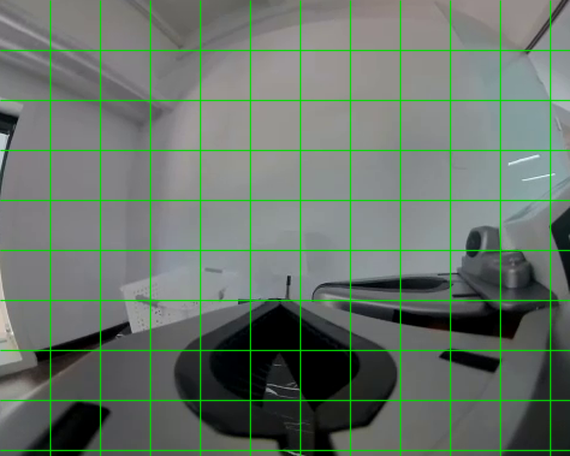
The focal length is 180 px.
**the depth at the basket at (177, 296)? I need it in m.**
Roughly 0.650 m

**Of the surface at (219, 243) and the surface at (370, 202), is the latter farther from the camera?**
No

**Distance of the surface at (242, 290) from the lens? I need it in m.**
Roughly 0.969 m

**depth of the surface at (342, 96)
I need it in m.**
Roughly 0.784 m

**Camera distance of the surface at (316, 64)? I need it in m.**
Roughly 0.806 m

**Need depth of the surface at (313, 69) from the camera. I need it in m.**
Roughly 0.815 m

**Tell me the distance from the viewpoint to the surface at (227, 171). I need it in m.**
Roughly 0.981 m

